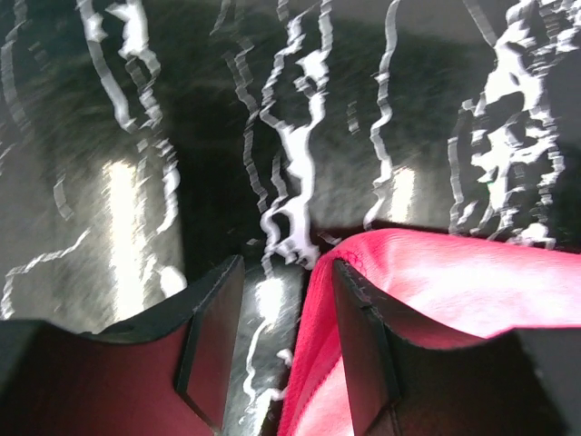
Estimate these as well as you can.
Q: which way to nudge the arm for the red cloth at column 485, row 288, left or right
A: Should be right.
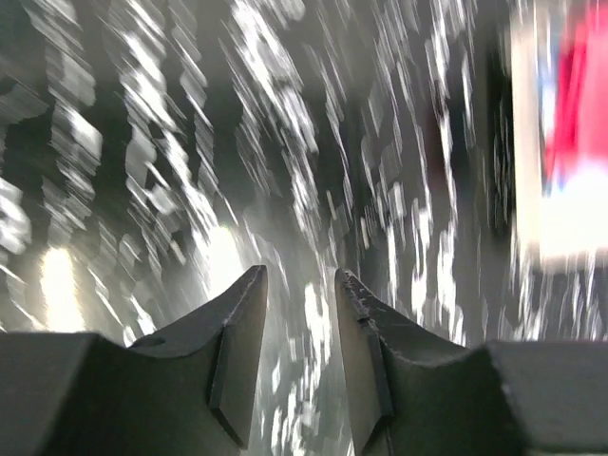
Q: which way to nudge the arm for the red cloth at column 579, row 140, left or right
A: Should be right.
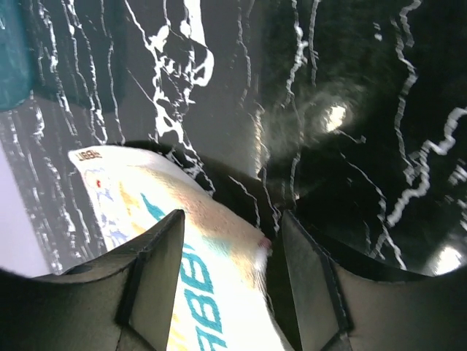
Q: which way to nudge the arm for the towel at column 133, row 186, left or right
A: Should be left.
